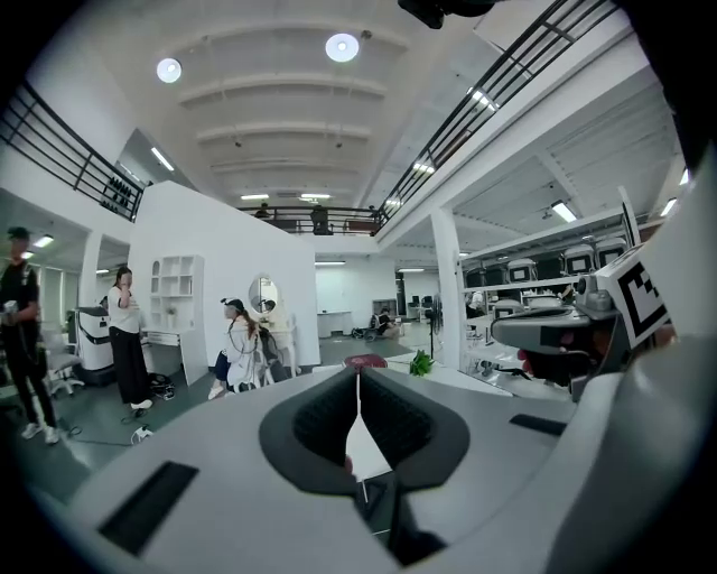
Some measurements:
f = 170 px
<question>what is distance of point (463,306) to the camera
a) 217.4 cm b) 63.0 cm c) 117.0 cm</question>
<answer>a)</answer>
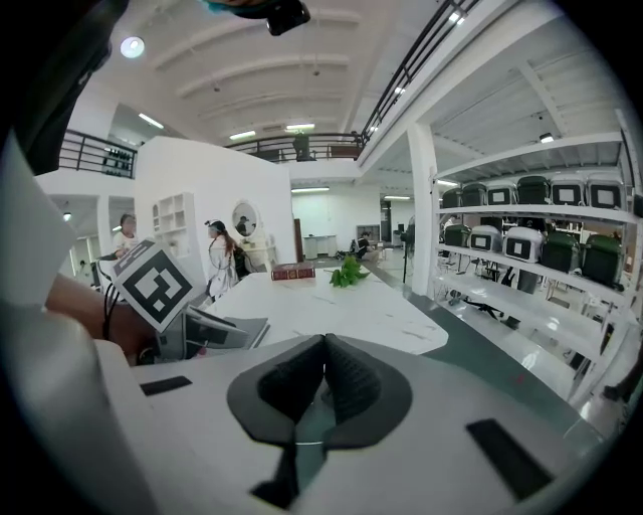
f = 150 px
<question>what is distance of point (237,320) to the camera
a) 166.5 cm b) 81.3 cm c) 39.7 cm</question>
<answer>c)</answer>
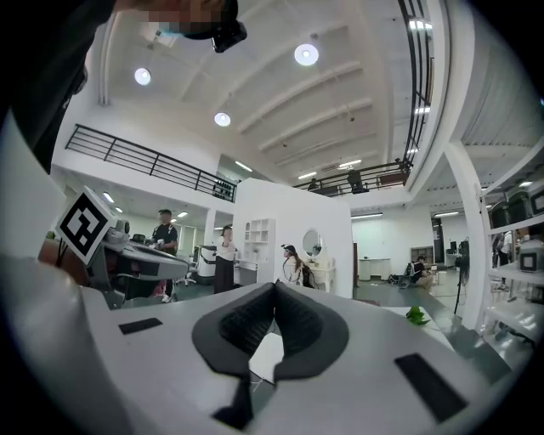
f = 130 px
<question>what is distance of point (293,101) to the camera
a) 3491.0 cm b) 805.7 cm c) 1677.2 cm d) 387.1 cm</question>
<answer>d)</answer>
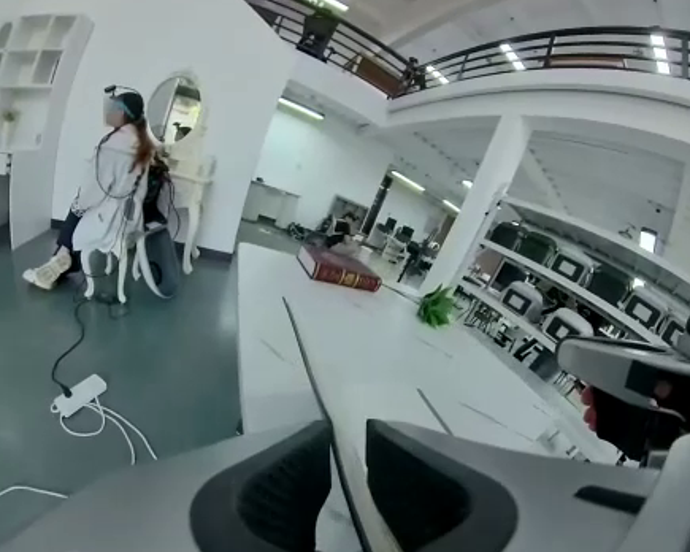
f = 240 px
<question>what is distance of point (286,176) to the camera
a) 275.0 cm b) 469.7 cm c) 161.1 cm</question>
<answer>b)</answer>
